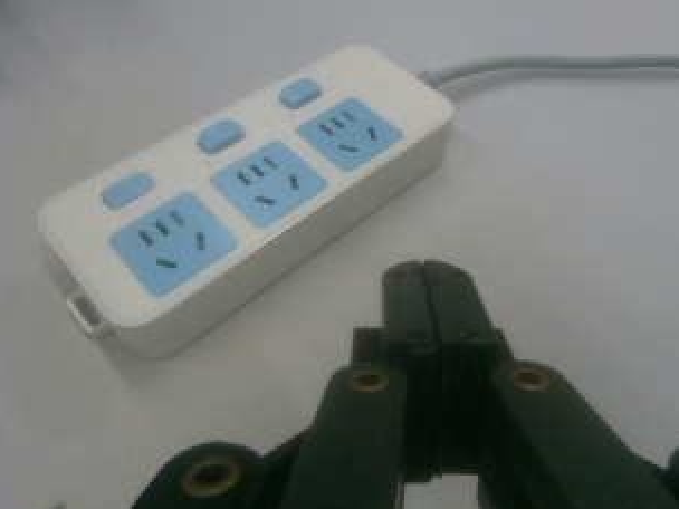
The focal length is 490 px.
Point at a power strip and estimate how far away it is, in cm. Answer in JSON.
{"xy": [190, 224], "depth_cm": 17.4}
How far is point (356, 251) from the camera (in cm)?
20.7
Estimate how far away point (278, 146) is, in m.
0.197
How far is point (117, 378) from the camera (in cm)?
17.3
